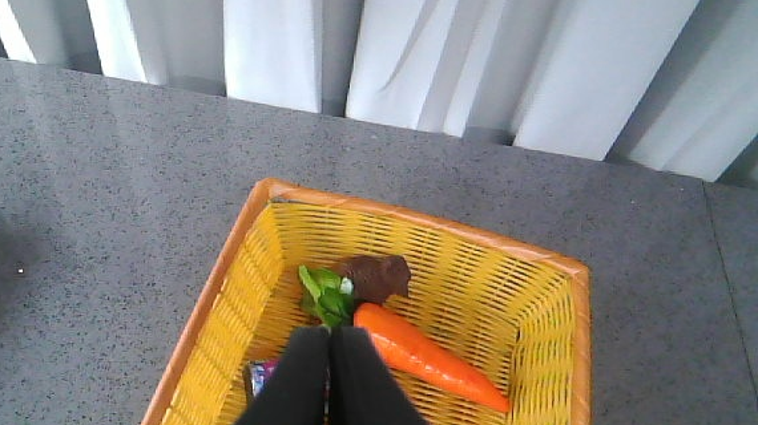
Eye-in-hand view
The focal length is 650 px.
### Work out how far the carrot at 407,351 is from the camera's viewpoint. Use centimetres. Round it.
50 cm

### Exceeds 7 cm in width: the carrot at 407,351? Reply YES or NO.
NO

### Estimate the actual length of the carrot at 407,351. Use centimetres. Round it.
13 cm

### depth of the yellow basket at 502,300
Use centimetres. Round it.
56 cm

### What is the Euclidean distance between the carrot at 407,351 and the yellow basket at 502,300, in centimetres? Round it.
11 cm

